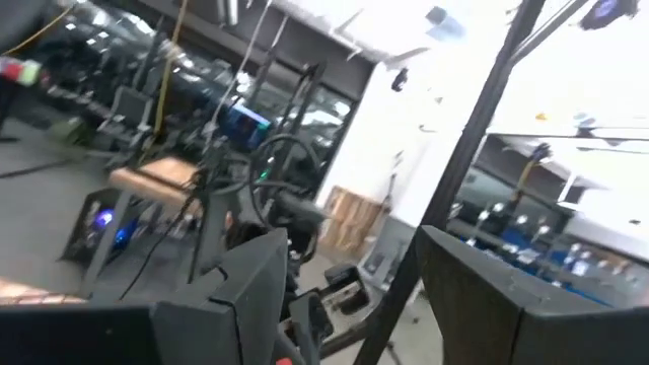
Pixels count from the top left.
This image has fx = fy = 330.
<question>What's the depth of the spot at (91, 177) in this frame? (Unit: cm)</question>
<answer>379.2 cm</answer>
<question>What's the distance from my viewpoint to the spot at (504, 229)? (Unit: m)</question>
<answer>5.016 m</answer>
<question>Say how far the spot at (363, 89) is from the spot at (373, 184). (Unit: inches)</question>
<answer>57.6 in</answer>
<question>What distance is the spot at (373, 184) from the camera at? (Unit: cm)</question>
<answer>510.4 cm</answer>
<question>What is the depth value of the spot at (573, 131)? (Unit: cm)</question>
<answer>287.6 cm</answer>
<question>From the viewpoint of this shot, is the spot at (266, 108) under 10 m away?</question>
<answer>Yes</answer>
